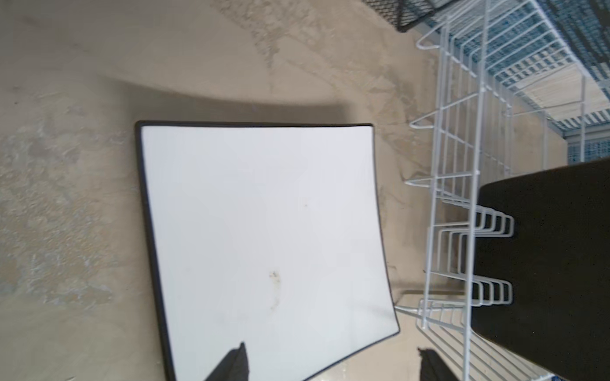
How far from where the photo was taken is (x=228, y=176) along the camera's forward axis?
255mm

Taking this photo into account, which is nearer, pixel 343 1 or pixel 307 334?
pixel 307 334

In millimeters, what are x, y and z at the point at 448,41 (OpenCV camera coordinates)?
(235, -227, 465)

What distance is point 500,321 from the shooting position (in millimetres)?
356

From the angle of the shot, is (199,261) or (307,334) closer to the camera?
(199,261)

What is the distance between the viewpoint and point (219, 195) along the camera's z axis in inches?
9.85

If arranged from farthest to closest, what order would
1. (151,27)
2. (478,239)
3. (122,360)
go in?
(478,239) > (151,27) > (122,360)

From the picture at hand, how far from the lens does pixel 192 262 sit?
0.234 meters

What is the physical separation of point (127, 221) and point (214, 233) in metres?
0.060

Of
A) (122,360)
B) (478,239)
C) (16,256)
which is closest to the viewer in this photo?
(16,256)

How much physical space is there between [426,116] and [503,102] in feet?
0.894

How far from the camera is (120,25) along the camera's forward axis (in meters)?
0.236

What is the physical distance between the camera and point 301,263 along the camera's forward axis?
0.938ft

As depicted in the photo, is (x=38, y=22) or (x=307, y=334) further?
(x=307, y=334)

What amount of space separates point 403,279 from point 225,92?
0.962ft

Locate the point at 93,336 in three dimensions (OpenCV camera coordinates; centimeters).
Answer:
(-14.3, 9.4, 21.5)

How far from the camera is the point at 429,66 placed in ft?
1.405

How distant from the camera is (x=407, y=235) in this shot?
0.382m

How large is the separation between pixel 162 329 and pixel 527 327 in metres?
0.375

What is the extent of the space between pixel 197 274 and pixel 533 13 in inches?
21.85

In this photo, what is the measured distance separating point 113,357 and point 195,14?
256mm

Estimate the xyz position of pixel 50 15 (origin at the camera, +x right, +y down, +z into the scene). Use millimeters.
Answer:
(-166, -108, 216)

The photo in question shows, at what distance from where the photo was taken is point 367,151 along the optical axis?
0.328m
